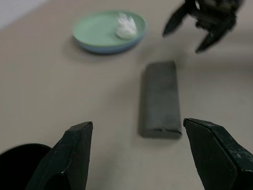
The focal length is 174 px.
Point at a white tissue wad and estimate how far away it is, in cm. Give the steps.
Location: (125, 26)
Edges: (116, 25), (136, 27)
Apparent size = √((136 - 116)² + (27 - 25)²) = 20 px
Physical size ≈ 5.0 cm
Distance from the camera = focal length · physical size / apparent size = 174 · 5.0 / 20 = 43.5 cm
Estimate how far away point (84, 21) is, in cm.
47.8
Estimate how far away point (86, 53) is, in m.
0.415
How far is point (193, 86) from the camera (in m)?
0.315
